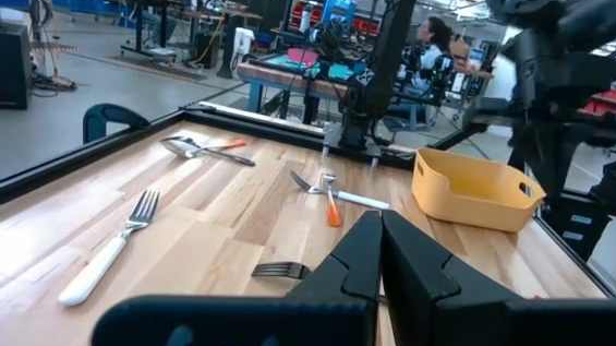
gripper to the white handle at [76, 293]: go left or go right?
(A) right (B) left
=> (B) left
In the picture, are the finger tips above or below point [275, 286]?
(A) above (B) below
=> (A) above
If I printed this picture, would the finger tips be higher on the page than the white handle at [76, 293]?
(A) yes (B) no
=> (A) yes
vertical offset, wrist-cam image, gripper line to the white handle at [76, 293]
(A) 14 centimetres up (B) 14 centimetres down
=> (B) 14 centimetres down
